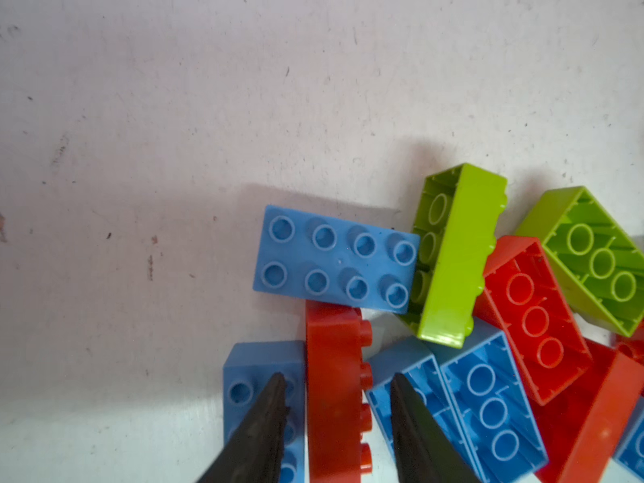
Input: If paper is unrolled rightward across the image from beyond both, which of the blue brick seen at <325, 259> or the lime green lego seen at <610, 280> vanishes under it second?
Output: the lime green lego
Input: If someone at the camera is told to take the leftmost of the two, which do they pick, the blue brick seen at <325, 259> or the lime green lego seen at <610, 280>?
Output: the blue brick
